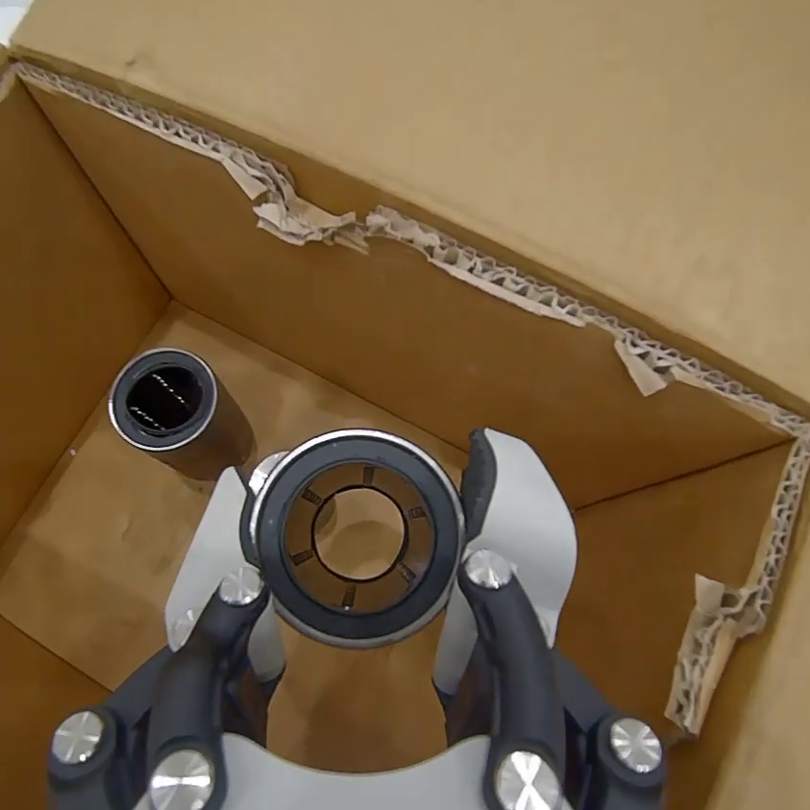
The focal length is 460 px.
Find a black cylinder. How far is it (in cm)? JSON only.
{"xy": [171, 405], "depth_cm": 23.2}
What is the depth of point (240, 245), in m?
0.187
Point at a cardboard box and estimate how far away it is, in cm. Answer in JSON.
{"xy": [624, 230], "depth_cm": 12.2}
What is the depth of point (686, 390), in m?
0.130
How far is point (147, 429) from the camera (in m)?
0.208
